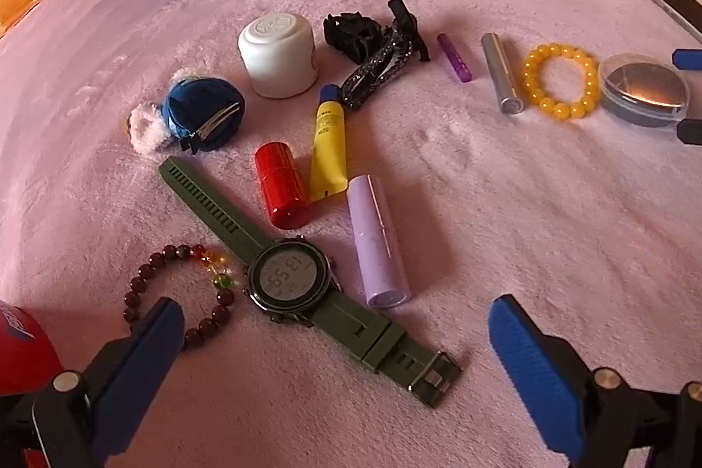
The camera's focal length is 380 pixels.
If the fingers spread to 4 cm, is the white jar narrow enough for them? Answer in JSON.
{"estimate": false}
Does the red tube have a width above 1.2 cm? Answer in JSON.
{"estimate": true}
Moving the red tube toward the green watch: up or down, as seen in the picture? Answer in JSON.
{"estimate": "down"}
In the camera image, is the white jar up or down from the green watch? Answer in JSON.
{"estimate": "up"}
